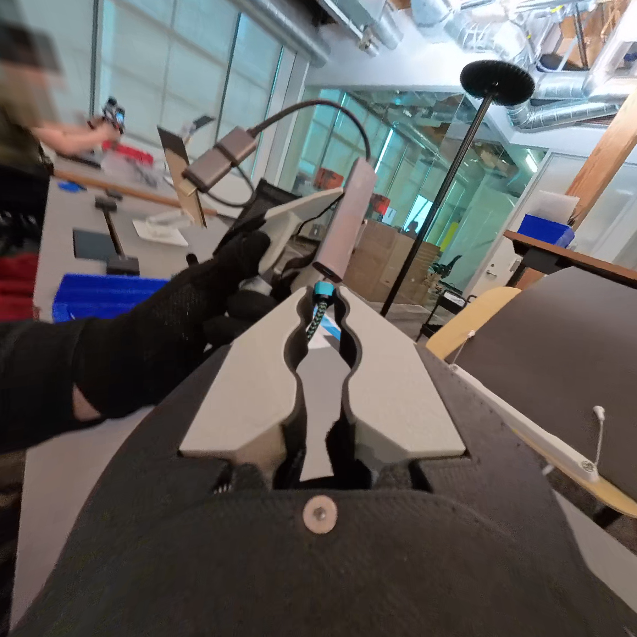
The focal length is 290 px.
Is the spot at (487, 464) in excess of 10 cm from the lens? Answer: No.
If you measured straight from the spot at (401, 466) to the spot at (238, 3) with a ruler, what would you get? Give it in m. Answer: Roughly 5.785 m.
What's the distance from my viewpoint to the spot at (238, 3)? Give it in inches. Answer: Roughly 151.0 in.
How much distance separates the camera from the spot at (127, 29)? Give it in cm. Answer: Roughly 352.2 cm.
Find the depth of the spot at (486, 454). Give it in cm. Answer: Roughly 6.2 cm.
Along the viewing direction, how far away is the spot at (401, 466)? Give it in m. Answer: Roughly 0.060 m.
